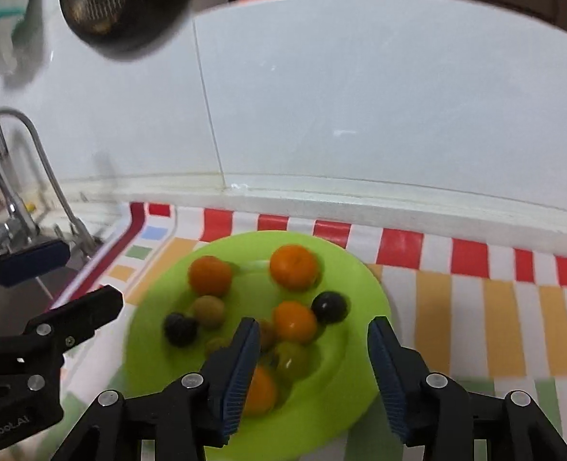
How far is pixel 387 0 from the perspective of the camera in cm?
17.3

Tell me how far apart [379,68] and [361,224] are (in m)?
0.156

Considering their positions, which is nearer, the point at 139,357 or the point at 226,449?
the point at 226,449

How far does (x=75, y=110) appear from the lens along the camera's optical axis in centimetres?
34.2

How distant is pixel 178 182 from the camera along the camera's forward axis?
0.362 metres

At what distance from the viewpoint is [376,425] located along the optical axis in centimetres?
15.6

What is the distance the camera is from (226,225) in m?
0.339

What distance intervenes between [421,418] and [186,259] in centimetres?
26.4

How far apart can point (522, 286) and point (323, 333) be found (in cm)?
20.5

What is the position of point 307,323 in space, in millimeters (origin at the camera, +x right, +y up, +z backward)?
(16, -66, -202)

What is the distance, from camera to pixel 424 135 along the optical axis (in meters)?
0.235

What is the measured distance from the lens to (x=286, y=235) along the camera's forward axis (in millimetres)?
293

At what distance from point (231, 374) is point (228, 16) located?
0.279m

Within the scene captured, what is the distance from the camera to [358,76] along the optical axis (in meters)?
0.224

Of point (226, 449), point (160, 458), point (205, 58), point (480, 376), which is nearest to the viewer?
point (160, 458)

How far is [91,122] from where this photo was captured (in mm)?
348

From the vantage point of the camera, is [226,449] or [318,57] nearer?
[226,449]

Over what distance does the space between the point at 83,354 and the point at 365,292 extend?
0.907 ft

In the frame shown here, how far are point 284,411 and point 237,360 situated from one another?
112 mm

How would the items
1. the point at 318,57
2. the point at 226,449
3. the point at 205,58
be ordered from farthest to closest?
the point at 205,58 → the point at 318,57 → the point at 226,449

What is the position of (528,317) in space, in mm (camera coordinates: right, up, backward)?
(219, -77, -190)

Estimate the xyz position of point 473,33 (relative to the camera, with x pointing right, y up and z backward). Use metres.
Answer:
(0.146, 0.163, -0.162)
